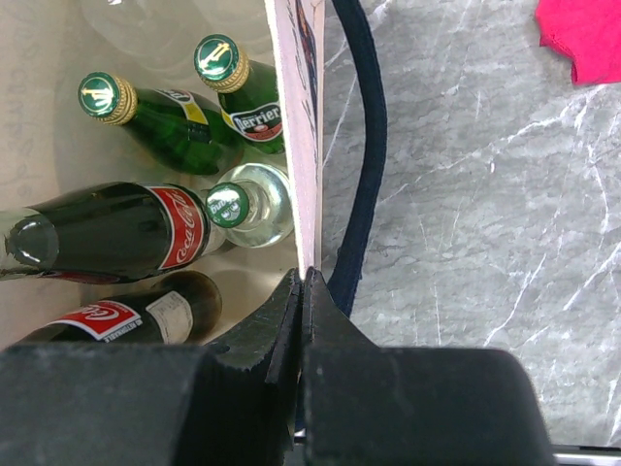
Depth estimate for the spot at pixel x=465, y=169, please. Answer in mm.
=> about 371 mm
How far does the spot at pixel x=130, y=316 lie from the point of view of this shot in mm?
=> about 224 mm
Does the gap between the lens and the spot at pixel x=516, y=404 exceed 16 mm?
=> yes
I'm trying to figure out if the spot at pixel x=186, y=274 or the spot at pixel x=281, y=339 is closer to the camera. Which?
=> the spot at pixel x=281, y=339
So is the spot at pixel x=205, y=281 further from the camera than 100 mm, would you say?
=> yes
